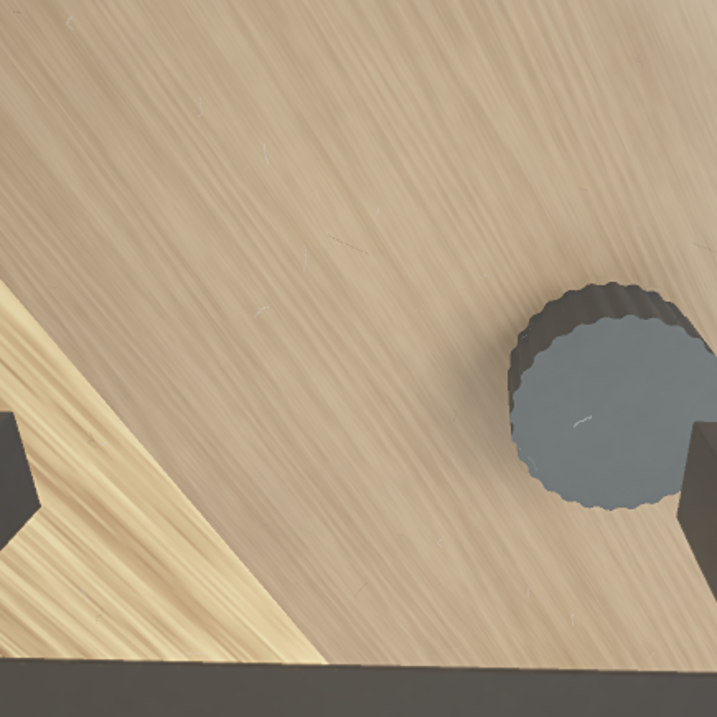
After going 5 centimetres forward, am I still short of the cap?

yes

After going 7 centimetres forward, am I still short of the spot at (613, 15)?

yes

After going 5 centimetres forward, am I still short of the spot at (337, 248)?

yes

After going 4.5 centimetres forward, am I still short of the spot at (42, 440)?

yes

